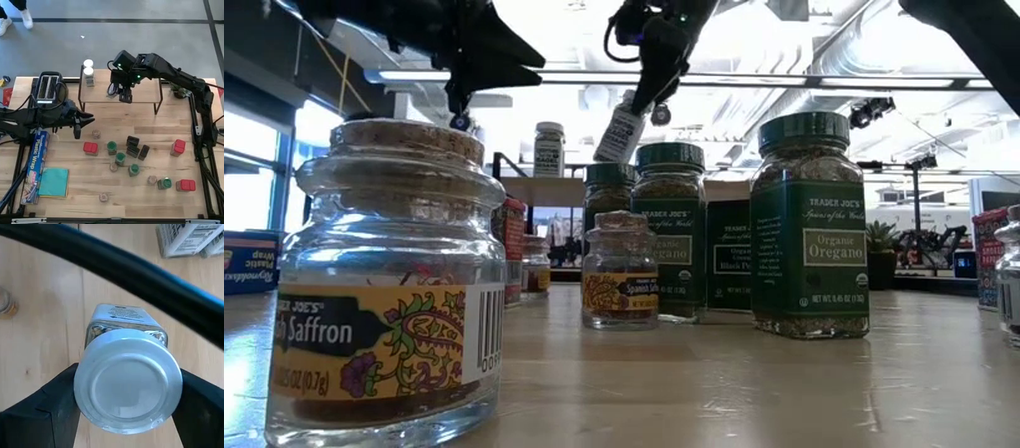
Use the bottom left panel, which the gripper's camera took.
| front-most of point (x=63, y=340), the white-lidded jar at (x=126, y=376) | The white-lidded jar at (x=126, y=376). |
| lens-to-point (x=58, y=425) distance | 6.4cm. |
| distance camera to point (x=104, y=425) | 8.5cm. |
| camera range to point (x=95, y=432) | 33.1cm. |
